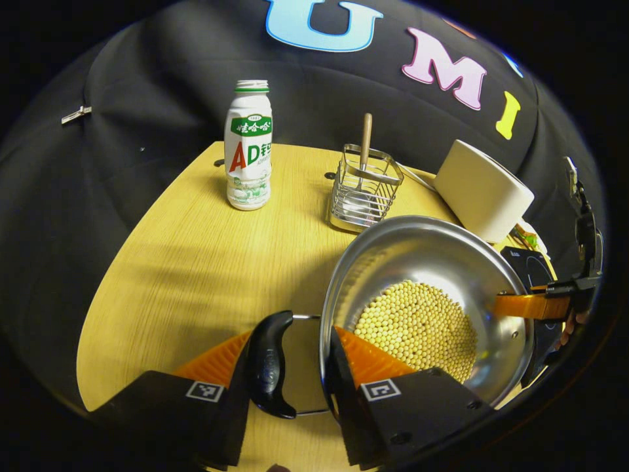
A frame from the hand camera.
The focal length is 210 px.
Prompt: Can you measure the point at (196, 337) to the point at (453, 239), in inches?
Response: Roughly 11.3 in

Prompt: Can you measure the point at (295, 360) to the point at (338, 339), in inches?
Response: Roughly 2.5 in

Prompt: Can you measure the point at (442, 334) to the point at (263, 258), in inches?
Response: Roughly 8.9 in

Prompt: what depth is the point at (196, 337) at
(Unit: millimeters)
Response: Roughly 141 mm

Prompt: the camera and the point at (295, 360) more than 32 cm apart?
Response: No

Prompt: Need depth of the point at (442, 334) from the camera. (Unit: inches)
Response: Roughly 7.1 in

